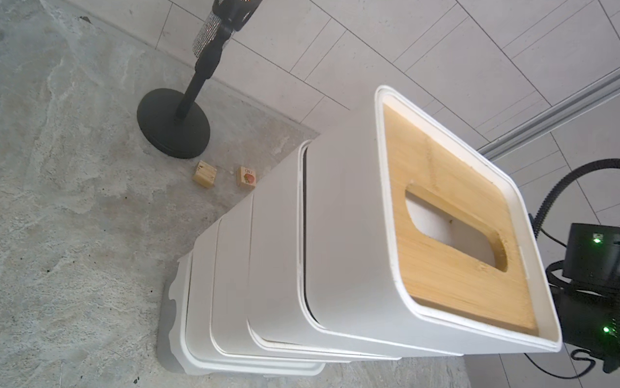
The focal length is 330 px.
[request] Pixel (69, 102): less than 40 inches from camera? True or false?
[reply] true
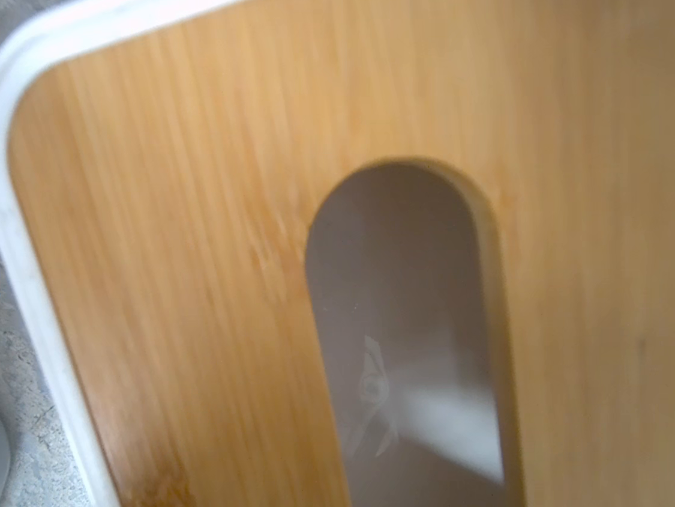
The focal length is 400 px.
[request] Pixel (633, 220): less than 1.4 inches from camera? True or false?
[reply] false
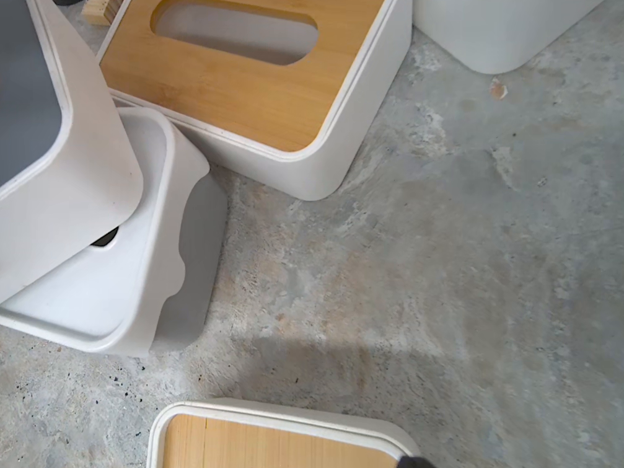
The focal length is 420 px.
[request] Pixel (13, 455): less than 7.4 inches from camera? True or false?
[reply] false
